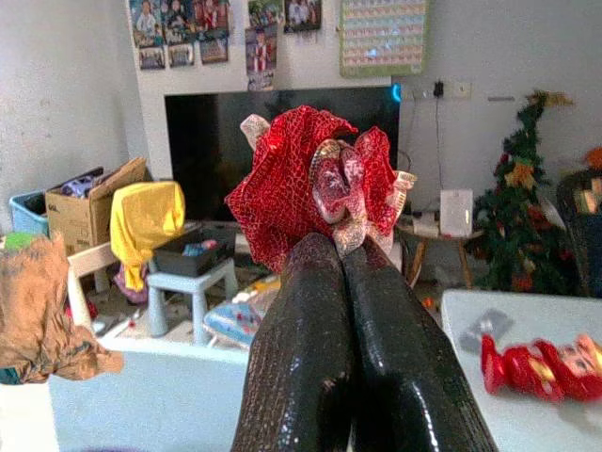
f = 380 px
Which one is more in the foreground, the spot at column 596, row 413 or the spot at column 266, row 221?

the spot at column 266, row 221

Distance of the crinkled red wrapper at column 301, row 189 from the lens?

9.8 cm

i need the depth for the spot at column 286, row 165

10.0 cm

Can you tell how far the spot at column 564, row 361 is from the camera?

57.0 cm

